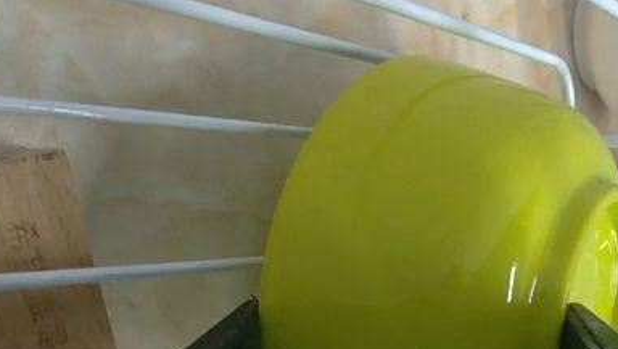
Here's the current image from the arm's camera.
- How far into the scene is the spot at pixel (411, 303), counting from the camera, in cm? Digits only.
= 12.4
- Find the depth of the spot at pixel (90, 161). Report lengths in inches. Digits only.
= 6.2
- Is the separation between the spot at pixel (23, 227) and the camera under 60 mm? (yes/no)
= No
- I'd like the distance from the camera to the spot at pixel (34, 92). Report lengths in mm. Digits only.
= 149
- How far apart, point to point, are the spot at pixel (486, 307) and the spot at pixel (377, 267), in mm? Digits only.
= 21
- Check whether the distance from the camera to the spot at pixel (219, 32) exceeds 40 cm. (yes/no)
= No
